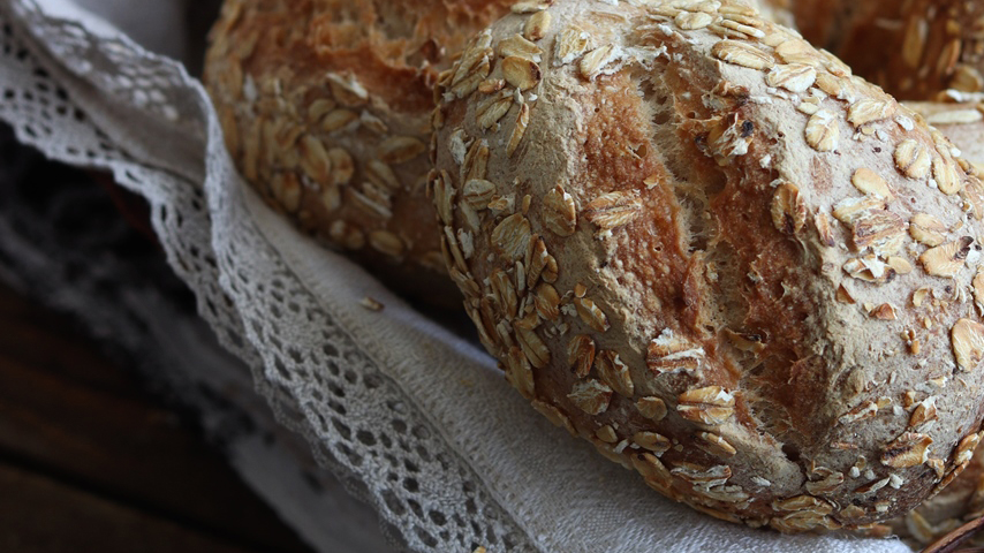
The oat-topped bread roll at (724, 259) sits 0.393 m from the camera.
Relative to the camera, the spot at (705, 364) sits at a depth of 0.390 m.
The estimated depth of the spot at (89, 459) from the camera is 0.505 m.
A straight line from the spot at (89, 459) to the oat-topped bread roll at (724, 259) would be 0.178 m long.
